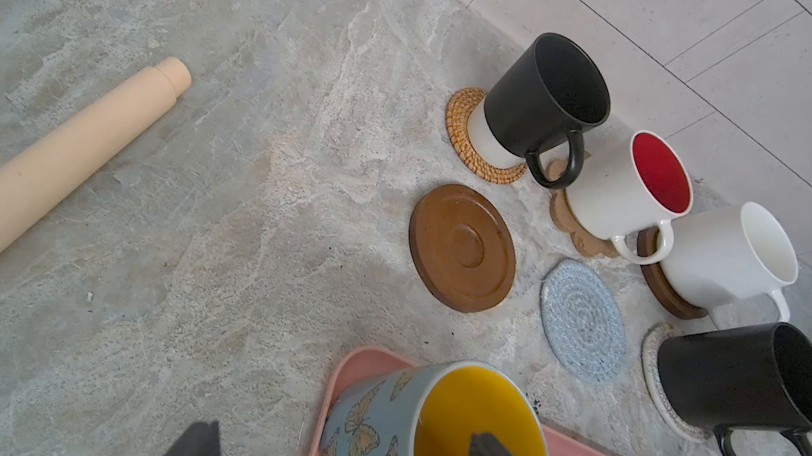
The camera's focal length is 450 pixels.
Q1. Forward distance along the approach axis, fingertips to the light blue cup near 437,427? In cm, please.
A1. About 13.5cm, forward only.

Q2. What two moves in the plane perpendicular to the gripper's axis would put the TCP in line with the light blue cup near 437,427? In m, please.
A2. It's 0.065m to the right and 0.176m down.

